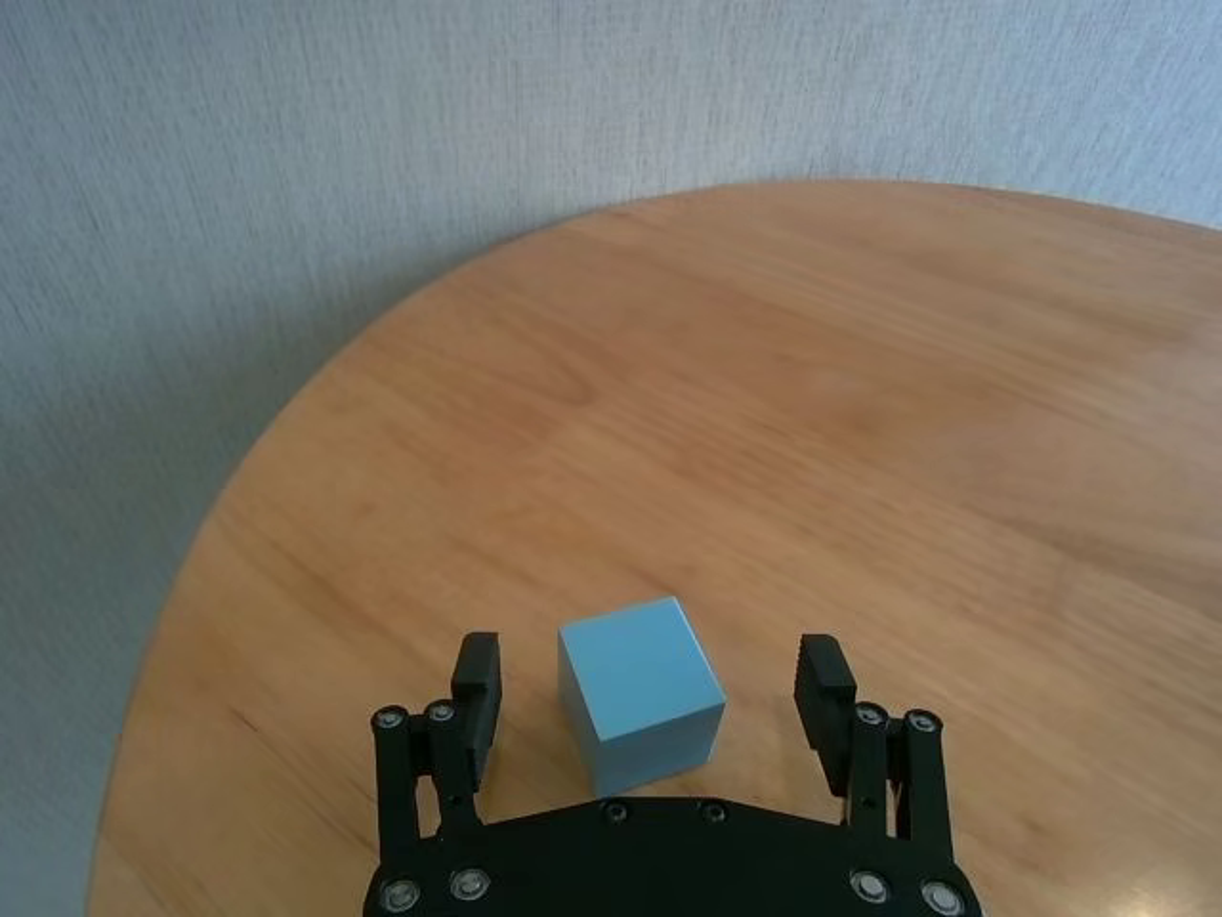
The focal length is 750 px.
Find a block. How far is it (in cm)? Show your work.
Location: (640, 690)
Endpoints: (614, 611), (670, 774)
Span in the image = √((670 - 614)² + (774 - 611)²) = 172 px
Real span ≈ 4.1 cm
Distance = focal length · real span / span in the image = 750 · 4.1 / 172 = 17.9 cm
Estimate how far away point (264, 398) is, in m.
0.403
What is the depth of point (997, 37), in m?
0.459
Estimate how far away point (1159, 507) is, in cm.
25.5
